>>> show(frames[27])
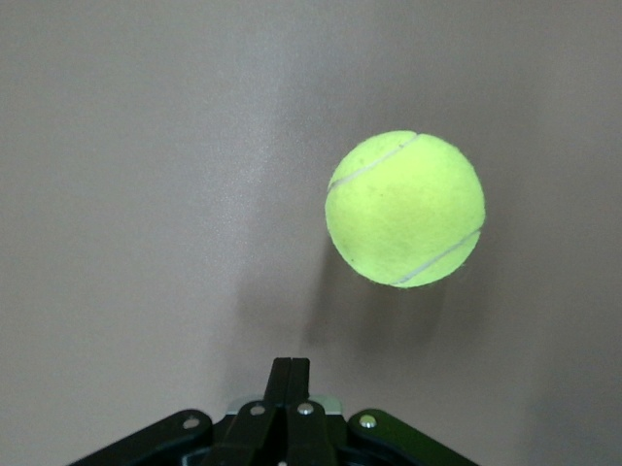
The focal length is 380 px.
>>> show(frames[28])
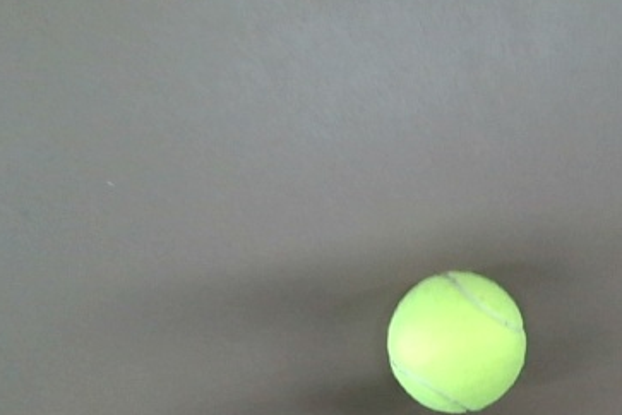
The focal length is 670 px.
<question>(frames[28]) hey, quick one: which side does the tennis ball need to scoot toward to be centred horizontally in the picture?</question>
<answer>left</answer>
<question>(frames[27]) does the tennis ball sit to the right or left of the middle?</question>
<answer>right</answer>
